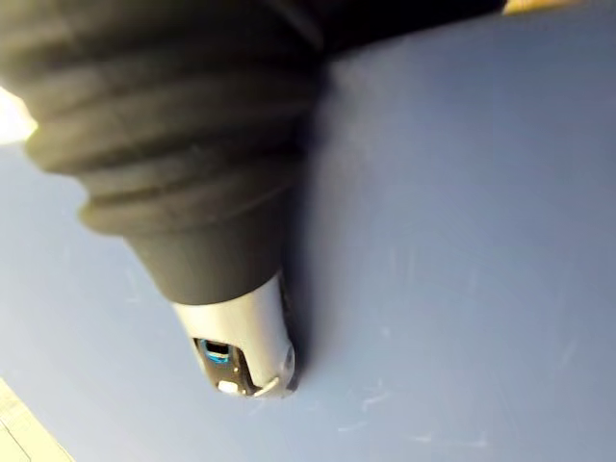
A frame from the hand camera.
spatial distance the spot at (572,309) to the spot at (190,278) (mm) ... 93
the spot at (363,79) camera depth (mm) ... 62
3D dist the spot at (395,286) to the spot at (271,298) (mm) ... 37
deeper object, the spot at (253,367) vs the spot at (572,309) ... spot at (253,367)
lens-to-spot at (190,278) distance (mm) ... 79
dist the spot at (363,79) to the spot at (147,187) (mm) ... 51
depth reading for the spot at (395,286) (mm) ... 79
